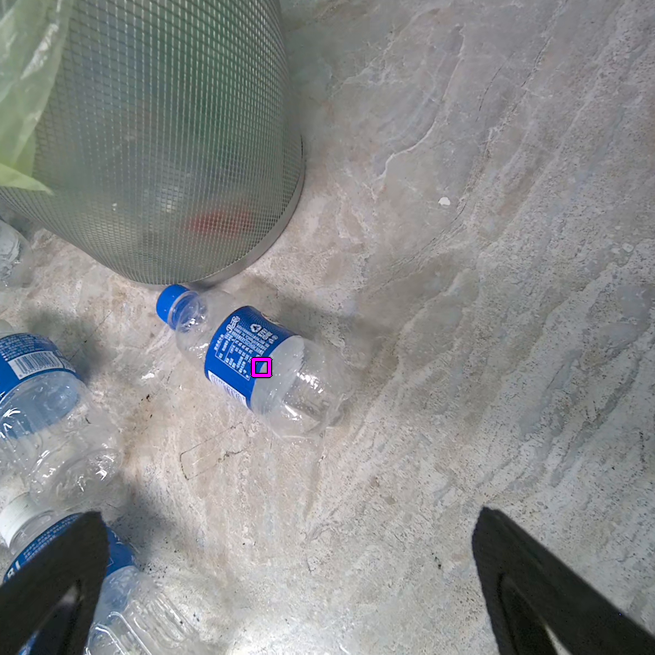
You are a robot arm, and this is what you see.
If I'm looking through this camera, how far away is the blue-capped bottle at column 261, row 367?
8.8 in
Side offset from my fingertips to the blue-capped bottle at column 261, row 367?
0.5 in to the left
